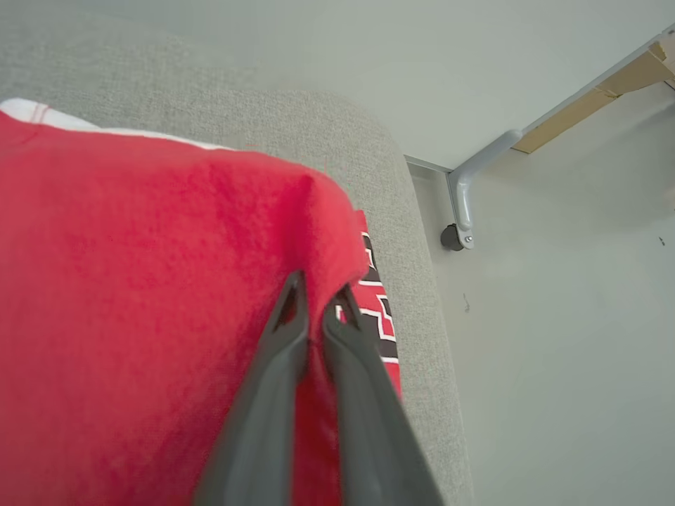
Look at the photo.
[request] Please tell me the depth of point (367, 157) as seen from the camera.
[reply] It's 29.8 centimeters away.
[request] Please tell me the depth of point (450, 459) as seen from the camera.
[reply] It's 22.6 centimeters away.
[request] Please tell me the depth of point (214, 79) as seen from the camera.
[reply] It's 24.1 centimeters away.
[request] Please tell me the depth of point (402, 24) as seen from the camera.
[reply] It's 49.1 centimeters away.
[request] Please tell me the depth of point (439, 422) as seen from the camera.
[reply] It's 23.0 centimeters away.
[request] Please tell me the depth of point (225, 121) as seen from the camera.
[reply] It's 22.9 centimeters away.
